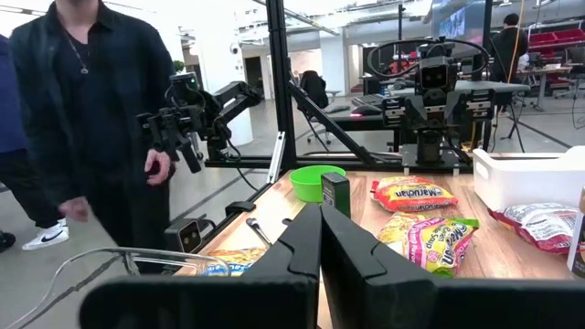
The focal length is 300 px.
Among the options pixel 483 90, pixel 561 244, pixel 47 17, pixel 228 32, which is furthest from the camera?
pixel 228 32

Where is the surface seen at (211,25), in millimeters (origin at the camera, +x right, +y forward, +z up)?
(-960, 3477, 1665)

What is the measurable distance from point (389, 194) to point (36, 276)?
2.37 m

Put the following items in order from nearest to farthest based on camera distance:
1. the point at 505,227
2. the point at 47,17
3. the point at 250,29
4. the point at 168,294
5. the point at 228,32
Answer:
the point at 168,294
the point at 505,227
the point at 47,17
the point at 228,32
the point at 250,29

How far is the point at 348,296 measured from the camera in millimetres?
69

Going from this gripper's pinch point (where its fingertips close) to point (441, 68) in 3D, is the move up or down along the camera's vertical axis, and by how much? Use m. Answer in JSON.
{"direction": "up", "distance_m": 0.190}

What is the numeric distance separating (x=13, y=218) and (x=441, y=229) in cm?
374.8

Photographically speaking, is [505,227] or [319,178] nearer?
[505,227]

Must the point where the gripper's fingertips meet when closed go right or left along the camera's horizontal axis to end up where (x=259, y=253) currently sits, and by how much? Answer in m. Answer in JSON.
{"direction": "left", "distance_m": 0.053}

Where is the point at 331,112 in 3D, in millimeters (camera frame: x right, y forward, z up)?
(177, 1385, 251)

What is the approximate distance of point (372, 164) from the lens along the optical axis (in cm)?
75.9

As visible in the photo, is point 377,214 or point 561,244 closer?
point 561,244

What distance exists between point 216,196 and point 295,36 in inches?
101.41

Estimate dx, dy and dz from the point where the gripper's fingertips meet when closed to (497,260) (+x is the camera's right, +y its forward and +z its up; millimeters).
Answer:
(257, 277, -104)

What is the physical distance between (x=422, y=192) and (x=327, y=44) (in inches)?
164.37

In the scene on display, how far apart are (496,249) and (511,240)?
0.04 meters

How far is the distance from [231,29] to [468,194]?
3588 mm

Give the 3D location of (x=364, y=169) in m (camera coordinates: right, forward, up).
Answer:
(0.184, 0.771, -0.007)

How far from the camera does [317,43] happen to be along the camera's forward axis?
424.7cm

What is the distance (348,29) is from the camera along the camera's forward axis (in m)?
4.24

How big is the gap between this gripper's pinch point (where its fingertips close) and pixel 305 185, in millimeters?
489

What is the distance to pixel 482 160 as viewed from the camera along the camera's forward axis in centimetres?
52.8

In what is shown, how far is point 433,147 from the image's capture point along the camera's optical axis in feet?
2.30

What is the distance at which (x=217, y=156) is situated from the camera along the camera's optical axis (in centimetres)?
93.0

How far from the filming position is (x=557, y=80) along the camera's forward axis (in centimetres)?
466.1

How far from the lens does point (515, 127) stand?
4.02 m

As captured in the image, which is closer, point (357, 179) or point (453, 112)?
point (453, 112)
